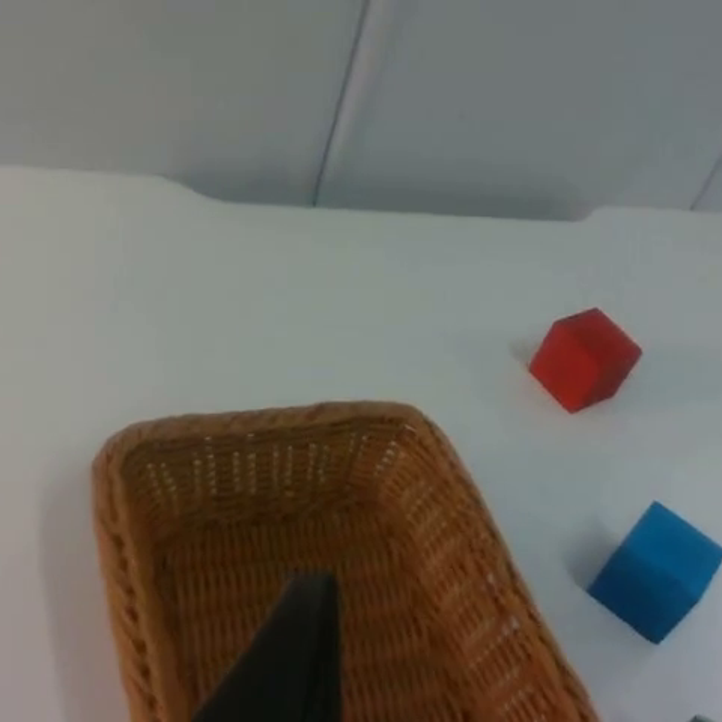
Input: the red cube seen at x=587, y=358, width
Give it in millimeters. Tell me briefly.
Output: Approximately 67 mm.
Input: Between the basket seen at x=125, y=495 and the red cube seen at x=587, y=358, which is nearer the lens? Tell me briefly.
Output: the basket
